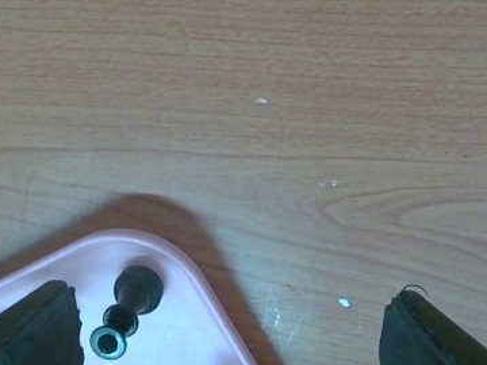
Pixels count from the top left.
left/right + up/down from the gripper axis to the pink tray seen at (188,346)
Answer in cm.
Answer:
Aligning the claw with the pink tray seen at (188,346) in gripper coordinates takes 1.9 centimeters to the left and 9.9 centimeters down.
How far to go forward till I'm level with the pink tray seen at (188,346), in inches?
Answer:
In the gripper's forward direction, the gap from the tips to the pink tray seen at (188,346) measures 3.2 inches.
